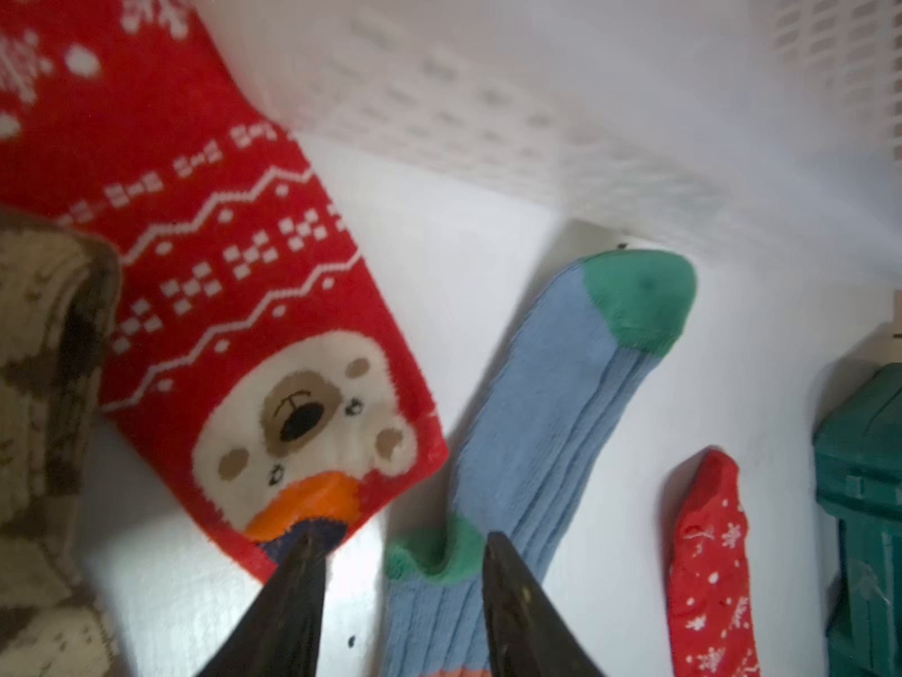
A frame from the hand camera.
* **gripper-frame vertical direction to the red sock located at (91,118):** up
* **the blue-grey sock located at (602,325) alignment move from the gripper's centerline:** right by 9.3 cm; up by 1.3 cm
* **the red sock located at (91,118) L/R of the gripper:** left
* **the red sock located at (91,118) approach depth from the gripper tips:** 4.2 cm
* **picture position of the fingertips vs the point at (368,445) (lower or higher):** lower
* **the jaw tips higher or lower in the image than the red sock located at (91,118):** lower
